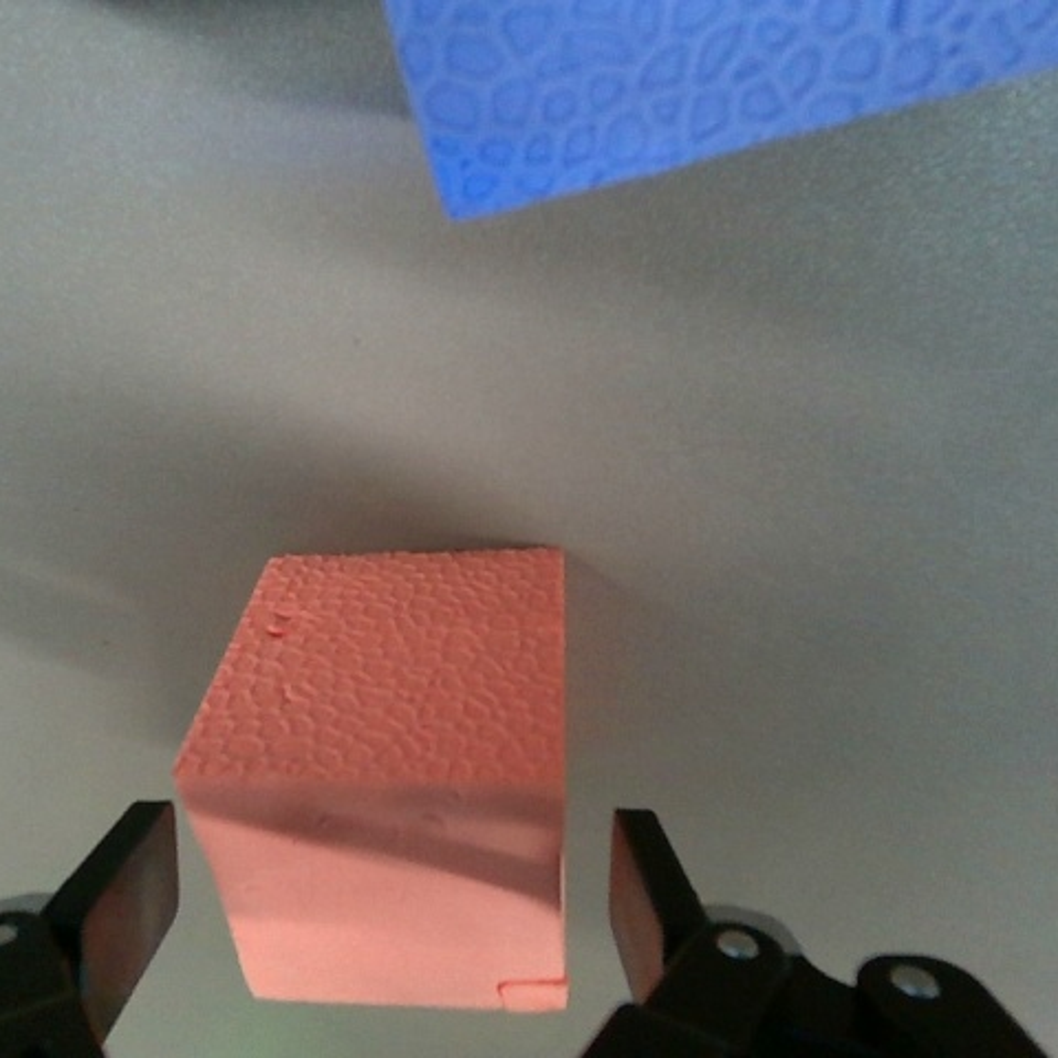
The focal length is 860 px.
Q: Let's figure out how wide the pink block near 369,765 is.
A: 5.7 cm.
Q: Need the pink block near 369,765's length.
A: 8.2 cm.
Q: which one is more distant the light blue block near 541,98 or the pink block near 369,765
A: The pink block.
